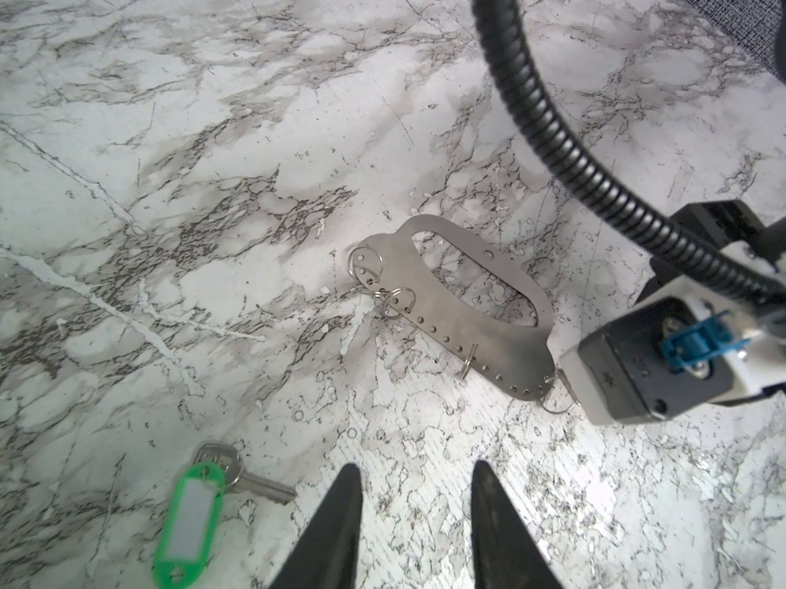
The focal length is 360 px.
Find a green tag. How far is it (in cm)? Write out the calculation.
Location: (194, 510)
Endpoints: (165, 520), (213, 533)
Size in pixels = sqrt((213 - 165)^2 + (533 - 520)^2) = 50 px
Real size ≈ 2.3 cm
Distance from the camera = focal length * real size / size in pixels = 360 * 2.3 / 50 = 16.6 cm
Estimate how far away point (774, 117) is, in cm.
41.7
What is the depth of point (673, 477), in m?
0.225
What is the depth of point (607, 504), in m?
0.211
